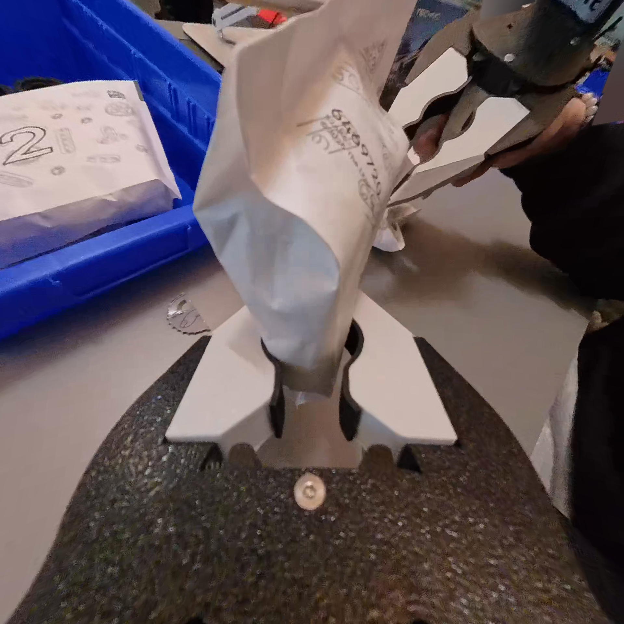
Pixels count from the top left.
the spot at pixel column 208, row 339 vs the blue bin seen at column 101, row 269 nearer camera = spot at pixel column 208, row 339
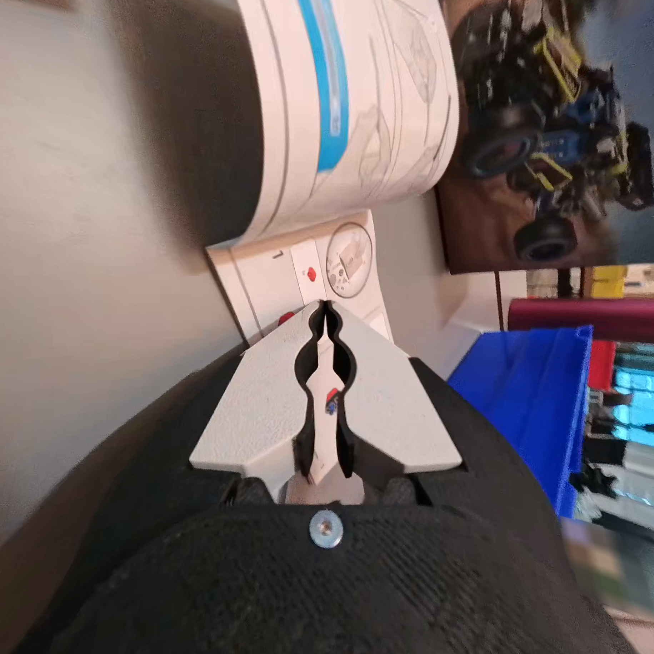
the spot at pixel column 450, row 480 vs the instruction booklet seen at column 339, row 268 nearer camera = spot at pixel column 450, row 480
